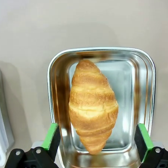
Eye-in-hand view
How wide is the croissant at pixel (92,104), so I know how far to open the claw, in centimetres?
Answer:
approximately 6.6 centimetres
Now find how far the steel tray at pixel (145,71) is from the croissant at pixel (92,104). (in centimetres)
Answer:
approximately 8.0 centimetres
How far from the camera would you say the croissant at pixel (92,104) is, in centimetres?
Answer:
approximately 16.2 centimetres
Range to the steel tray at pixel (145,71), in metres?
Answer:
approximately 0.168 metres
